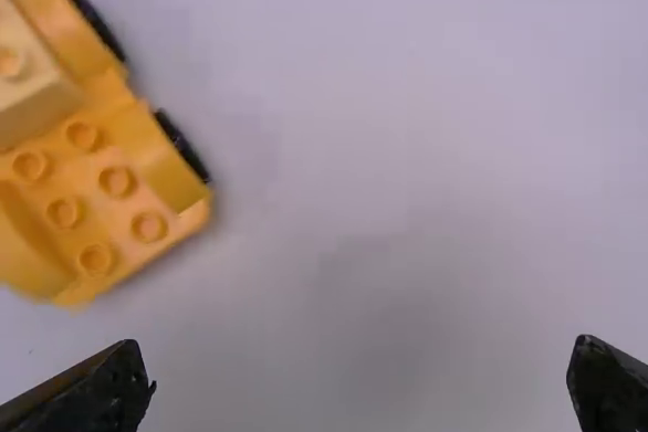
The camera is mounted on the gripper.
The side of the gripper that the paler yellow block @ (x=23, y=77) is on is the left.
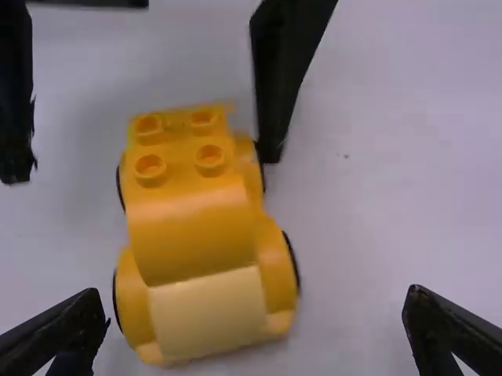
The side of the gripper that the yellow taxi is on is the left.
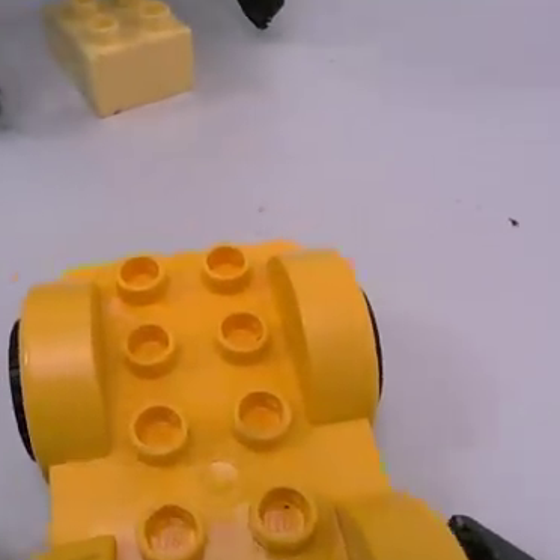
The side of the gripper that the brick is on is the left.
